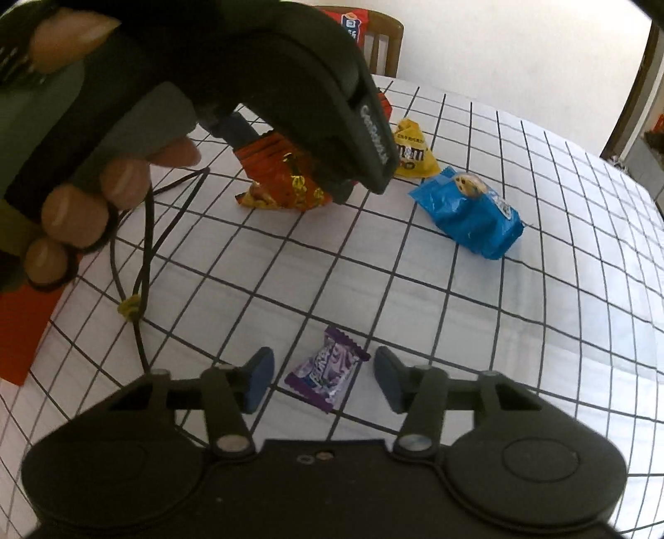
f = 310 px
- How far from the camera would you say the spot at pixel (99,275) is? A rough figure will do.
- around 20 centimetres
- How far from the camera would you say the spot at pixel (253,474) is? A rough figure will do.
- around 5 centimetres
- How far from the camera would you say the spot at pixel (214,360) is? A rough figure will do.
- around 17 centimetres
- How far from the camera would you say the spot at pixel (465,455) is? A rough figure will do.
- around 5 centimetres
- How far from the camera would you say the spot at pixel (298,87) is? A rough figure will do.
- around 7 centimetres
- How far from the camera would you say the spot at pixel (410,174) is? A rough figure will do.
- around 25 centimetres
